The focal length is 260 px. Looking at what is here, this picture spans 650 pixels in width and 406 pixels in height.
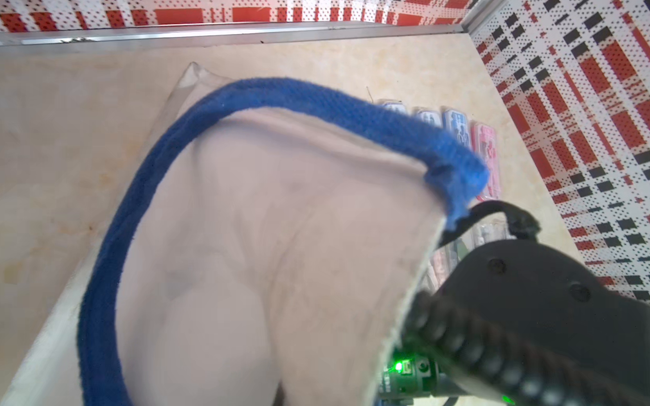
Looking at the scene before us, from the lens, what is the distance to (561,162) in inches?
25.35

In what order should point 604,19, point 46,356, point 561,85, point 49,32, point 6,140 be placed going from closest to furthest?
point 46,356
point 6,140
point 49,32
point 604,19
point 561,85

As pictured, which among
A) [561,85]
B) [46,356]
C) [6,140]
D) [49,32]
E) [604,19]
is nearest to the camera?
[46,356]

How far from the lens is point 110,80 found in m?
0.328

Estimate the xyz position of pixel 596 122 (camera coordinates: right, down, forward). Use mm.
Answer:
(553, -155, 579)

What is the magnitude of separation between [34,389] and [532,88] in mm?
959

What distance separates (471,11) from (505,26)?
0.090m

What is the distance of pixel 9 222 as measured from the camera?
0.819 ft

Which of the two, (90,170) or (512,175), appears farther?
(512,175)

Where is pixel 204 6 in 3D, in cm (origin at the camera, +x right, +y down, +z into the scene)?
(-19.2, -29.3, 40.2)

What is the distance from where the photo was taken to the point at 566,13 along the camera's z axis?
570 mm

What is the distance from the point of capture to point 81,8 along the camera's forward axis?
32.3 centimetres

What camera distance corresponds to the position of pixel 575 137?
61.3 cm

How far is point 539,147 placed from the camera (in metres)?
0.670

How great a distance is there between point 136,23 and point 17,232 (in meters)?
0.307

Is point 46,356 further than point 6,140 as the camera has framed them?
No

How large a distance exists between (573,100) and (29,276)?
0.941m

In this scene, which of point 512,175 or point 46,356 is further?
point 512,175

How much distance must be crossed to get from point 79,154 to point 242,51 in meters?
0.269

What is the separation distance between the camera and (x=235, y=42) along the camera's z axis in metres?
0.419

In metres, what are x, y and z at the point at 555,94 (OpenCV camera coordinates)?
(0.507, -0.226, 0.619)

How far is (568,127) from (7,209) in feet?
3.134

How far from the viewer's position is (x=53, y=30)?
32.5cm
